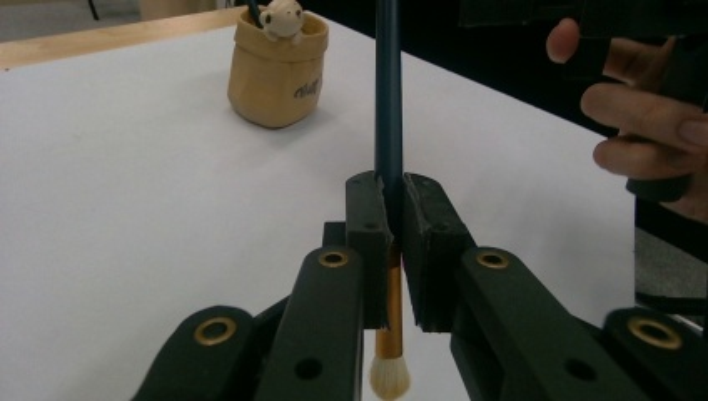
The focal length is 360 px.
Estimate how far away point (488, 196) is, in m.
0.305
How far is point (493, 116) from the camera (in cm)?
41.6
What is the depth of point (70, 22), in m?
1.871
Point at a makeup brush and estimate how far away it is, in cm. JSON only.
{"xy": [388, 101], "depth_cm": 11.4}
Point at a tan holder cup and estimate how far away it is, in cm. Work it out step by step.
Position in the image: (278, 71)
Edges: (232, 63), (322, 75)
Apparent size = sqrt((322 - 232)^2 + (75 - 63)^2) = 91 px
Actual size: about 7.4 cm
Depth = focal length * actual size / apparent size = 360 * 7.4 / 91 = 29.3 cm
